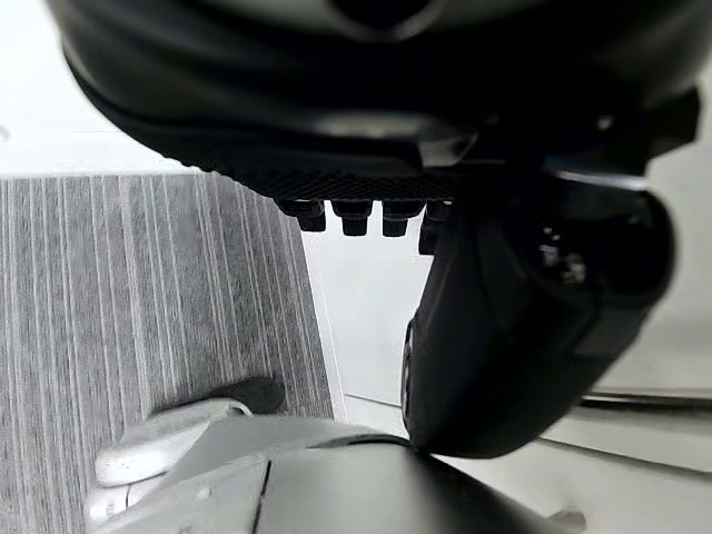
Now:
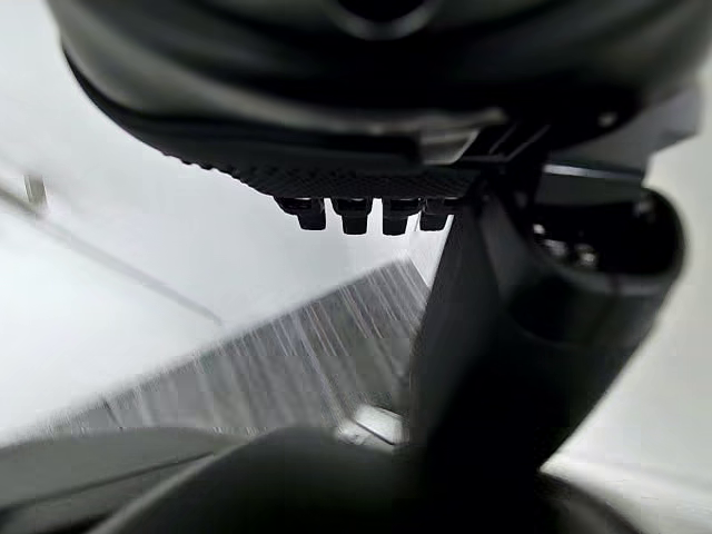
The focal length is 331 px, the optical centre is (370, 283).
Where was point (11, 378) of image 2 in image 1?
out of view
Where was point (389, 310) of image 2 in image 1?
[237, 229]
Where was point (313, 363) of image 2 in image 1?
[119, 254]
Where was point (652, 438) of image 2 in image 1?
[399, 370]
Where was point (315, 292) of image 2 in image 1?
[154, 178]
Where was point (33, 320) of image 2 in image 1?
out of view
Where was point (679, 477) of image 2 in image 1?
hidden
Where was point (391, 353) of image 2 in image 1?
[221, 273]
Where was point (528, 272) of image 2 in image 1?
on the gripper
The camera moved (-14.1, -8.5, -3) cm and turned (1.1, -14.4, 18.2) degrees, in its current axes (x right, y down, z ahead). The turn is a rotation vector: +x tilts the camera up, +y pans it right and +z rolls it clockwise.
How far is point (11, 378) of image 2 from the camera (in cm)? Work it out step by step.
Match in image 1: out of view, so can't triangulate
Depth ≈ 44.6 cm
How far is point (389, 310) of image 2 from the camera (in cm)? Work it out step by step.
Match in image 1: (237, 229)
Lens distortion: small
Corrected for the turn = (237, 229) rotated by (-1.1, 14.4, -18.2) degrees = (317, 267)
Parallax in x = 317 - 389 = -72 px
Pixels from centre = 317 - 370 = -53 px
Depth = (focal length × move right - pixels from centre × move ahead) / parallax = (331 × (-14.1) - (-53) × (-3)) / (-72) = (-4667.1 - 159) / (-72) = -4826.1 / (-72) = 67.0 cm
